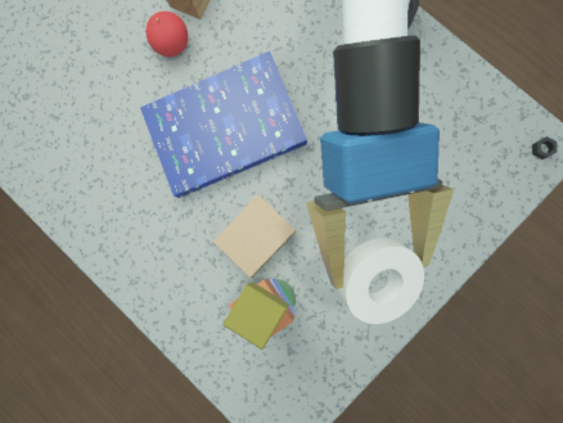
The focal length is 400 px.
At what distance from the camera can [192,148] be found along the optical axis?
1.936 ft

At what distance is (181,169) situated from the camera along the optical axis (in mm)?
588

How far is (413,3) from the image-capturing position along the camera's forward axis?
22.71 inches

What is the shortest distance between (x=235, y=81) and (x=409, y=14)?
256 mm

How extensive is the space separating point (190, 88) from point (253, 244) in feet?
0.81

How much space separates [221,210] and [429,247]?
0.34 meters

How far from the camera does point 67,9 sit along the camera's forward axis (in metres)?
0.66

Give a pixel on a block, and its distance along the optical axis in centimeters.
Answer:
(256, 314), 36.6 centimeters

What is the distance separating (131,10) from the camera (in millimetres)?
650

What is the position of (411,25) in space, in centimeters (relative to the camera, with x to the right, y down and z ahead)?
(19.0, -27.0, 61.0)

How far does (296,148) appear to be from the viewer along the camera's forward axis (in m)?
0.60

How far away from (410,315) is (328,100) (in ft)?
1.08

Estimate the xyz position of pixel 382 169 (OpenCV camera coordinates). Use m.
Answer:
(0.069, -0.029, 0.281)

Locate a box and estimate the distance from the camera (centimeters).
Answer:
(255, 235), 56.8 centimeters

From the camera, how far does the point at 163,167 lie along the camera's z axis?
0.59 meters

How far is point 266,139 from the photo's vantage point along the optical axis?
1.911ft
